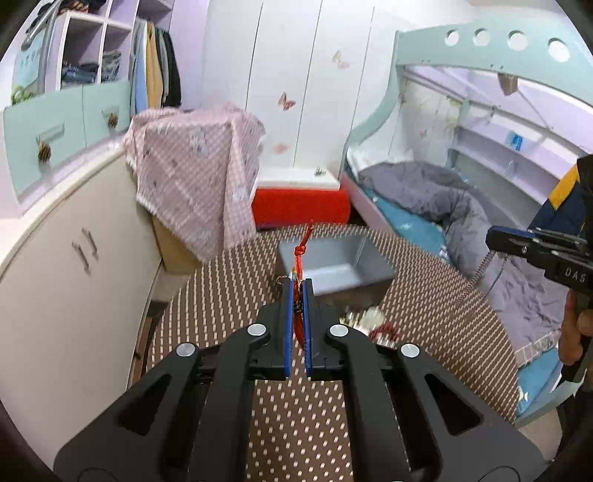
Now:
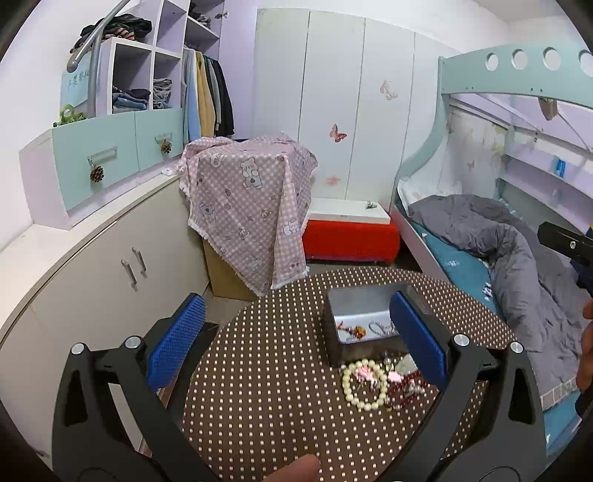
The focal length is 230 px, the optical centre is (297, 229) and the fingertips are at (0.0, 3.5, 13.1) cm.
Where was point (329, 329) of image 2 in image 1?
[283, 283]
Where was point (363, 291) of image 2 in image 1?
[318, 243]
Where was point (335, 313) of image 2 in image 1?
[289, 267]
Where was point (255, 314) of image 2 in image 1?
[206, 275]
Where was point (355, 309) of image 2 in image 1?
[310, 261]
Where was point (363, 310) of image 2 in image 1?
[319, 263]
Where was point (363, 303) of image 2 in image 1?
[319, 256]
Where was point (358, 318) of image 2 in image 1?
[314, 272]
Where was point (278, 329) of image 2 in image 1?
[230, 288]
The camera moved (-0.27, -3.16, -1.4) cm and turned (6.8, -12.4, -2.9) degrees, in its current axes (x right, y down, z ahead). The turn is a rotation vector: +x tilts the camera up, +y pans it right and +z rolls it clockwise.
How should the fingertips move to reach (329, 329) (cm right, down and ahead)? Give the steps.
Match in image 1: (283, 283)
Lens distortion: too large to triangulate
Depth ≈ 27.8 cm
Right of the camera ≈ 4.1 cm
Down from the camera ≈ 13.0 cm
Offset = (right, down, depth) - fingertips = (4.1, 13.0, 27.8) - (0.0, 3.5, 13.1) = (4.1, 9.5, 14.7) cm
Between the fingers? no
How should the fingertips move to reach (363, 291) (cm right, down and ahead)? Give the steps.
Match in image 1: (318, 243)
Lens distortion: too large to triangulate
Depth ≈ 31.9 cm
Right of the camera ≈ 9.7 cm
Down from the camera ≈ 9.1 cm
Offset = (right, down, depth) - fingertips = (9.7, 9.1, 31.9) - (0.0, 3.5, 13.1) = (9.7, 5.6, 18.8) cm
Between the fingers? no
